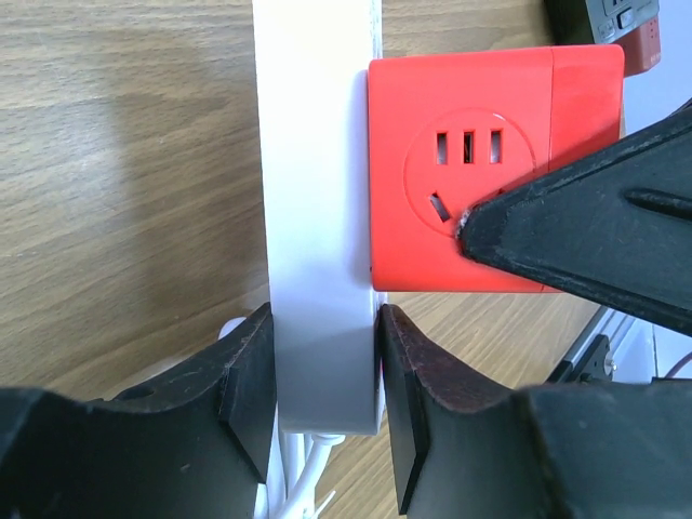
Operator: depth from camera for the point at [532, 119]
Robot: Approximately 9.8 cm.
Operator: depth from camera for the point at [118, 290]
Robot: It's roughly 16.2 cm from the lens.
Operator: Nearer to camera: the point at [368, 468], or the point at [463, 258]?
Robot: the point at [463, 258]
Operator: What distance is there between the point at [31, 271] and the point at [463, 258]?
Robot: Roughly 14.3 cm in a straight line.
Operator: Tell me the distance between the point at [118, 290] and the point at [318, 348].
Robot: Straight line: 8.8 cm.
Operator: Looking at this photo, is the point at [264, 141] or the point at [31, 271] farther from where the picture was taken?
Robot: The point at [31, 271] lies farther out.
